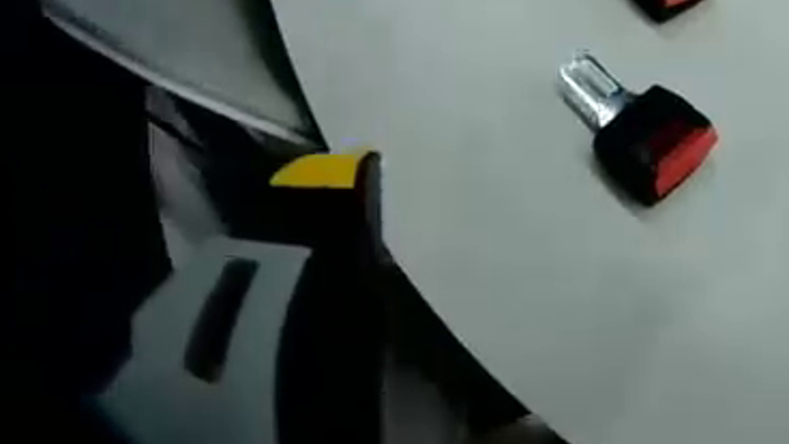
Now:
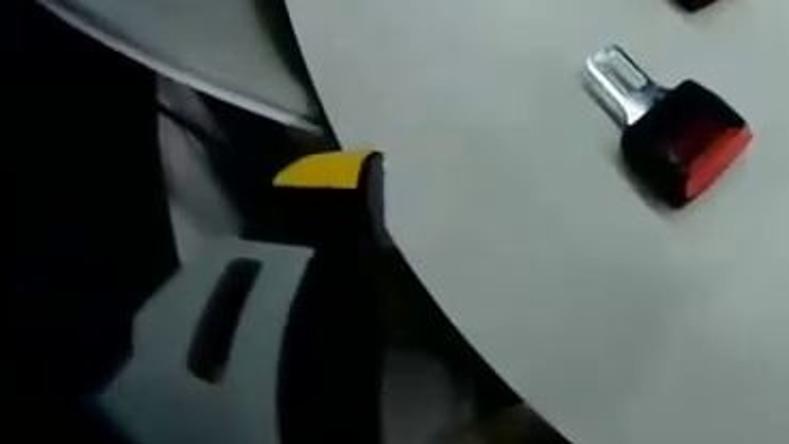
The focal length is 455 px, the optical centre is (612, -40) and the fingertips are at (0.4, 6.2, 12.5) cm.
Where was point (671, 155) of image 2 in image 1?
[642, 156]
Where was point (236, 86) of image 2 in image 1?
[230, 99]
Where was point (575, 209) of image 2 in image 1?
[553, 210]
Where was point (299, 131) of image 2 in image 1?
[290, 143]
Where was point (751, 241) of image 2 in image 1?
[724, 239]
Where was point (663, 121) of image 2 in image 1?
[633, 124]
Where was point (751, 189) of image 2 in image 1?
[723, 189]
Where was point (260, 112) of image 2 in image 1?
[250, 124]
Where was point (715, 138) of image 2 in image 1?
[682, 139]
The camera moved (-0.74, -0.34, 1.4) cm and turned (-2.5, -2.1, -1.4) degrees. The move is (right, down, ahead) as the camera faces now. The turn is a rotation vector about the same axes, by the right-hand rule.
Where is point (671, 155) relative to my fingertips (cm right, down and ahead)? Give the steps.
Same point in image 1: (642, 156)
Lens distortion: small
Without the rotation = (642, 156) rotated by (2.5, 2.1, 1.4) degrees = (654, 134)
Disparity in y = 134 - 155 = -21 px
Pixels from centre = 134 - (-40) = 174 px
Depth = (focal length * move down - pixels from centre * move ahead) / disparity = (455 * (-0.34) - 174 * 1.4) / (-21) = (-154.7 - 243.6) / (-21) = -398.3 / (-21) = 19.0 cm
Right of the camera ~ 2.6 cm
Down from the camera ~ 8.8 cm
Offset = (right, down, depth) - fingertips = (2.6, 8.8, 19.0) - (0.4, 6.2, 12.5) = (2.2, 2.6, 6.5) cm
Between the fingers? no
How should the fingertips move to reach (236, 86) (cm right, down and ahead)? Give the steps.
Same point in image 1: (230, 99)
Lens distortion: too large to triangulate
Depth by eye ~ 17.5 cm
Right of the camera ~ -20.2 cm
Down from the camera ~ 6.8 cm
Offset = (right, down, depth) - fingertips = (-20.2, 6.8, 17.5) - (0.4, 6.2, 12.5) = (-20.6, 0.6, 5.0) cm
Between the fingers? no
